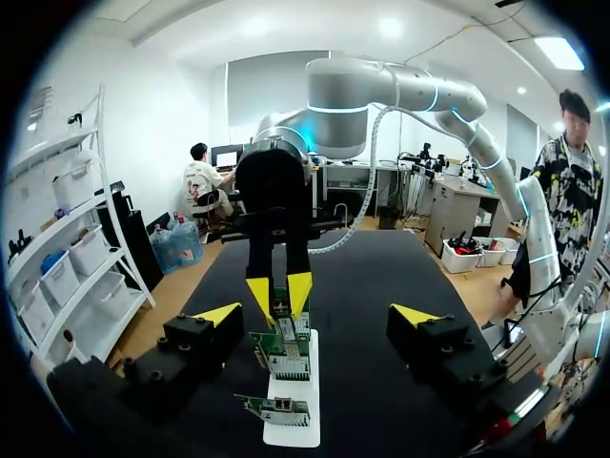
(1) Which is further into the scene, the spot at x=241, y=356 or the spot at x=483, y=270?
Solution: The more distant is the spot at x=483, y=270.
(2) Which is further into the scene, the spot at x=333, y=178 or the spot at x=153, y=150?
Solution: The more distant is the spot at x=333, y=178.
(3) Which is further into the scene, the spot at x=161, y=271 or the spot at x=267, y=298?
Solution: The more distant is the spot at x=161, y=271.
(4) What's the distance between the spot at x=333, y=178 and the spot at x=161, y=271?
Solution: 8.2 feet or so.
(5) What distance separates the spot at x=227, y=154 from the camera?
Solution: Close to 8.9 feet.
